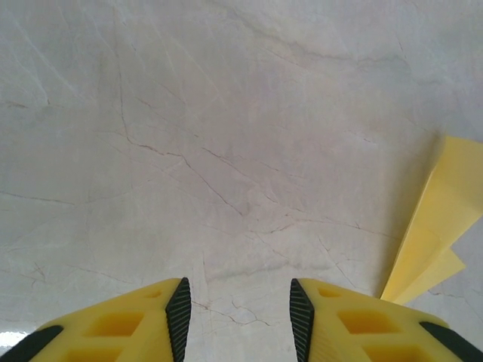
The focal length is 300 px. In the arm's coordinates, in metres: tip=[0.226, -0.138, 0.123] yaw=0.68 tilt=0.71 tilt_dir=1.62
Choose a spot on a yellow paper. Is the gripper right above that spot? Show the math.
Yellow paper: pixel (450, 207)
Where the gripper would land: (161, 252)
Error right in the picture ≈ 0.269 m
Error up in the picture ≈ 0.029 m
Picture right, in the arm's axes = (cos(yaw), sin(yaw)) = (cos(0.68), sin(0.68)) = (0.778, 0.629)
Picture up, in the arm's axes = (-sin(yaw), cos(yaw)) = (-0.629, 0.778)
Move = error right × picture right + error up × picture up = 0.269 × (0.778, 0.629) + 0.029 × (-0.629, 0.778) = (0.191, 0.192) m
Target = tip + move = (0.226, -0.138) + (0.191, 0.192) = (0.417, 0.054) m
Length of the move = √(0.191² + 0.192²) = 0.271 m
Lined up (within 0.02 m)? 0.271 ≥ 0.02, so no
